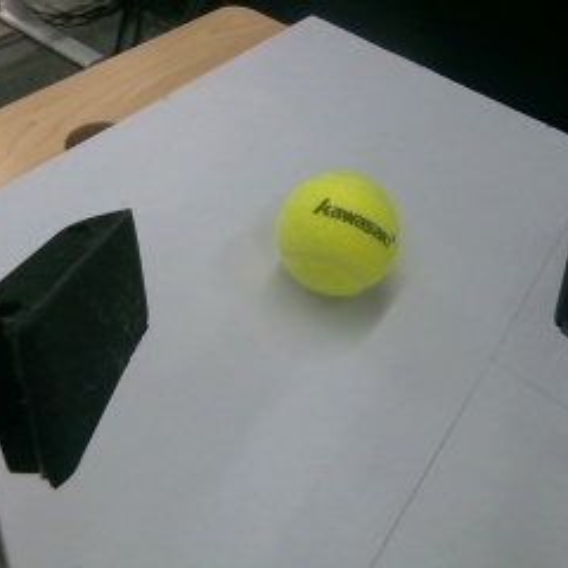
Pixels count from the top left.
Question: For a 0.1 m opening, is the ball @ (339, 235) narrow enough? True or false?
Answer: true

